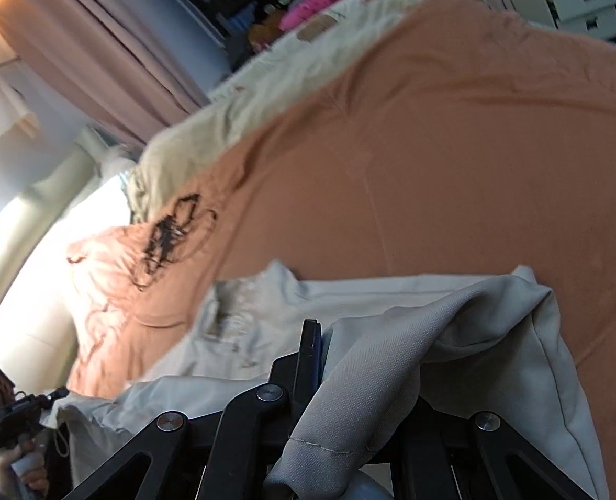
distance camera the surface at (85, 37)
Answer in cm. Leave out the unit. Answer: 111.9
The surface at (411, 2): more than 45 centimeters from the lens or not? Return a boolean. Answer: True
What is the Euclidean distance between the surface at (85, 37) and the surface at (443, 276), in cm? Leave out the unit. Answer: 194.3
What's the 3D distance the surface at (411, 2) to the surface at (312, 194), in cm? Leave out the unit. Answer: 67.1
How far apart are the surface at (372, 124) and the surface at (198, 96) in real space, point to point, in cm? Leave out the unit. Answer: 126.2
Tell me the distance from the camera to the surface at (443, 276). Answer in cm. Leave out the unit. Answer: 25.4
